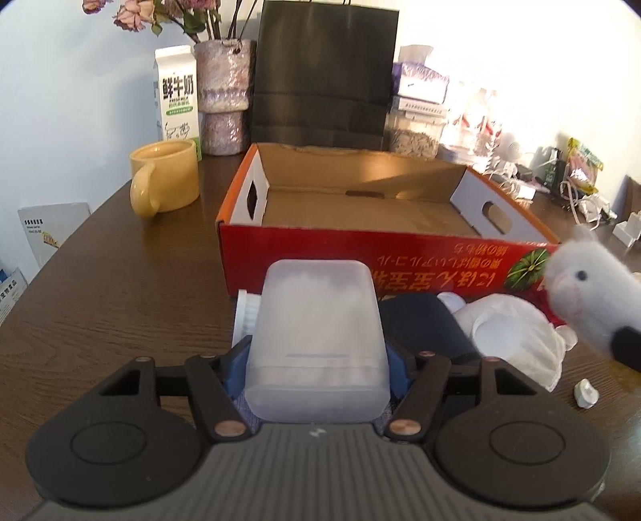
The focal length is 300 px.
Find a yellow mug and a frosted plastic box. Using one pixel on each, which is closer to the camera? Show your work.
Yellow mug: pixel (164, 178), depth ≈ 32.5 cm
Frosted plastic box: pixel (316, 344), depth ≈ 11.7 cm
Compare the depths: 11.7 < 32.5
Closer: frosted plastic box
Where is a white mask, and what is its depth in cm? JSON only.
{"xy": [517, 341], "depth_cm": 18.5}
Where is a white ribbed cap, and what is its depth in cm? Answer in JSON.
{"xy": [246, 316], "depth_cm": 16.9}
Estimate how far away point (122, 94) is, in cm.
53.4
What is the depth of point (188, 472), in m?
0.042
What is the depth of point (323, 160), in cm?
39.6
